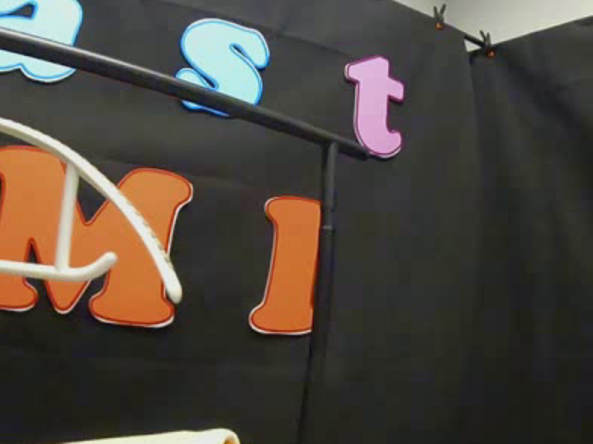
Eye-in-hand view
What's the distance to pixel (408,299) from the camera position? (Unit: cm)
117.3cm
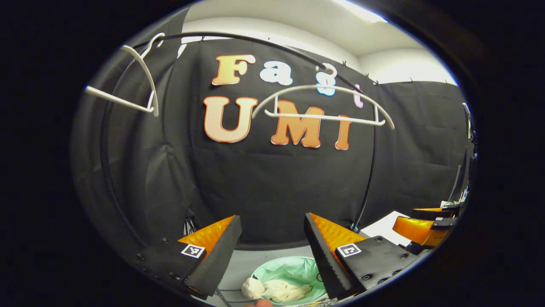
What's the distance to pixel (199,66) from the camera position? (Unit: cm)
63.6cm
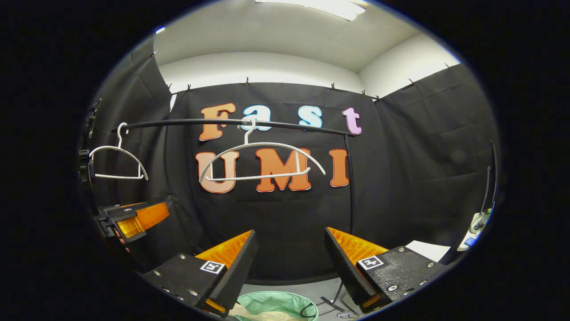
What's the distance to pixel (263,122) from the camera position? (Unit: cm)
43.0cm
